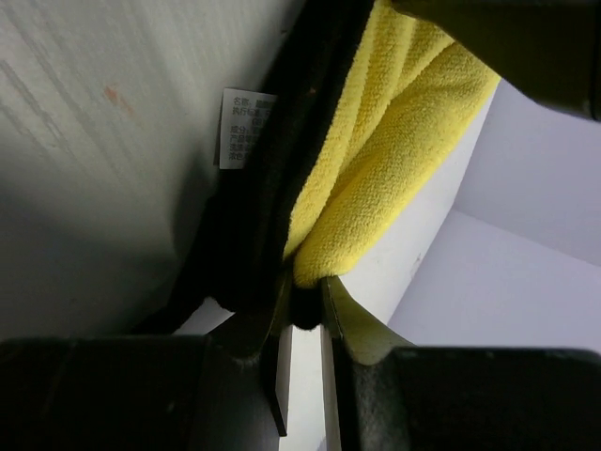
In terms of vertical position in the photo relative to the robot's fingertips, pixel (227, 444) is further down.
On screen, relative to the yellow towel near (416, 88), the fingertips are lower.
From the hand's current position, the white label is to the left.
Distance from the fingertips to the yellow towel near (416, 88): 8 cm.
